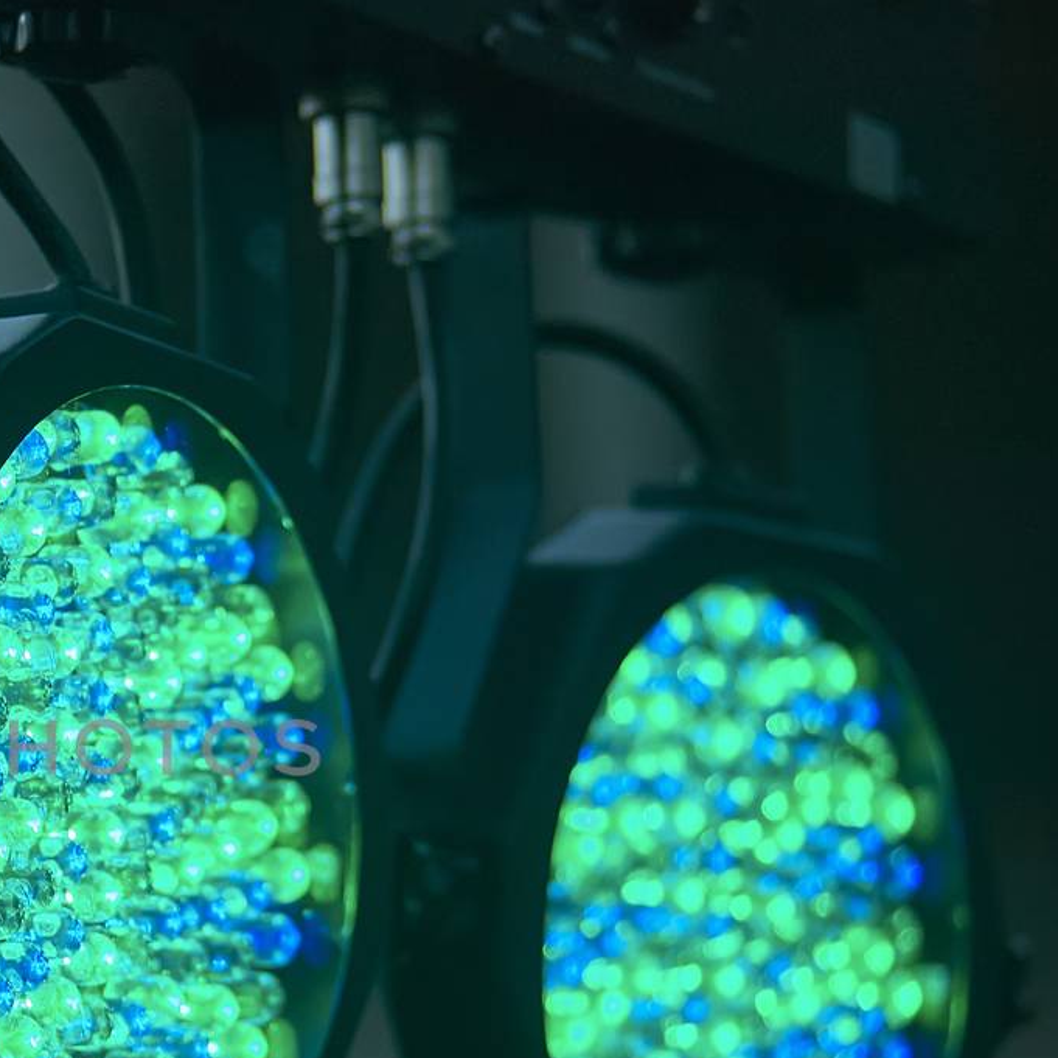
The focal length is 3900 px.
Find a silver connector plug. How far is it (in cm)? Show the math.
Pixel: (345, 162)
Opposite edges: (345, 87), (348, 240)
Size in pixels = sqrt((348 - 345)**2 + (240 - 87)**2) = 153 px
True size ~ 3.7 cm
Depth = focal length * true size / size in pixels = 3900 * 3.7 / 153 = 94.3 cm
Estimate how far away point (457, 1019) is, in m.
0.94
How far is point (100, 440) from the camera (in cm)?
84.2
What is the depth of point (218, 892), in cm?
86.9
